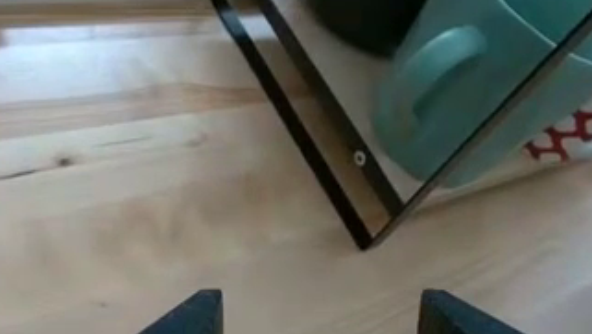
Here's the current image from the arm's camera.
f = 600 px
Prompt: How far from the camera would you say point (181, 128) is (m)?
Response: 0.315

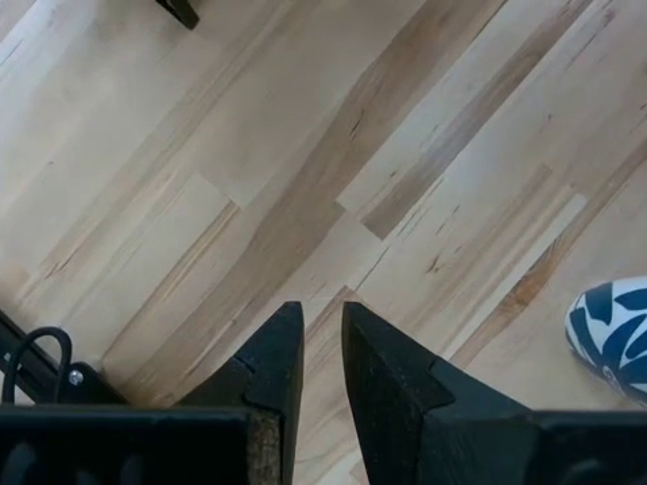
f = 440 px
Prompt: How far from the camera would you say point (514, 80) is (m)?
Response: 0.313

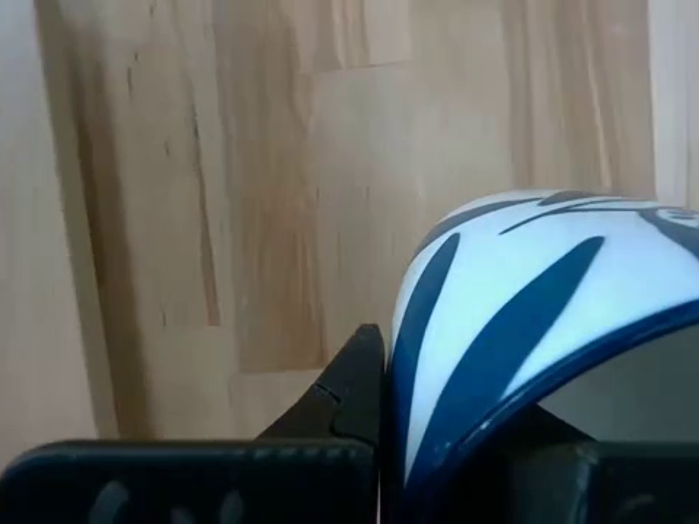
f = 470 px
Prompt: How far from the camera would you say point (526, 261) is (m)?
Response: 0.077

